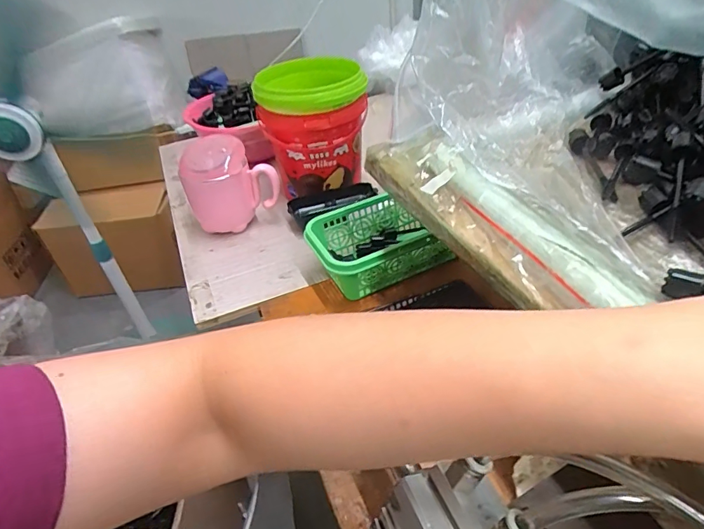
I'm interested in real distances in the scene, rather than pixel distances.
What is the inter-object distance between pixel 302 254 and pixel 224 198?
0.112m

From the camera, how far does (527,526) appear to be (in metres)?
0.180

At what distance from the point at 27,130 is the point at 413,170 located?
80.7cm

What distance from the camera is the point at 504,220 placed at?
0.275 meters

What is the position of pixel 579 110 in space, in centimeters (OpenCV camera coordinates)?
(19.5, -13.2, 38.5)

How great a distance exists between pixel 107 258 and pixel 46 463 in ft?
3.686

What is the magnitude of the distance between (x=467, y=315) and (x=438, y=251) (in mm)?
276

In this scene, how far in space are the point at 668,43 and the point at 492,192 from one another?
117mm

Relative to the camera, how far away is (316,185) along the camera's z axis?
0.563 metres

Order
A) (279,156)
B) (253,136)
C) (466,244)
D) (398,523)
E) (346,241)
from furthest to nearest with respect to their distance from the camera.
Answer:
1. (253,136)
2. (279,156)
3. (346,241)
4. (466,244)
5. (398,523)

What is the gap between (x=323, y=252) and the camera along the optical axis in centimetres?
41.5

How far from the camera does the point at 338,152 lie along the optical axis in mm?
539

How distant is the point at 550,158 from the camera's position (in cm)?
30.0

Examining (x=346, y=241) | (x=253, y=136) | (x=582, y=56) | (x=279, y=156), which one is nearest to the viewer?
(x=582, y=56)

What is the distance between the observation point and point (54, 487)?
14.9 centimetres

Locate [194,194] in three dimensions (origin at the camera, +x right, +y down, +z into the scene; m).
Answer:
(-0.183, -0.082, 0.522)

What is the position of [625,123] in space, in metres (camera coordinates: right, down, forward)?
(0.212, -0.110, 0.349)

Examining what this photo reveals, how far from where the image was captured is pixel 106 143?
124.0 cm

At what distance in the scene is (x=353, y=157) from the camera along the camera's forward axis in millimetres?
563

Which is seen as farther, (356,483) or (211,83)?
(211,83)

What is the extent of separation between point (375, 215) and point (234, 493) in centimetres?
46.2

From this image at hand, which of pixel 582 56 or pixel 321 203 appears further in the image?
pixel 321 203
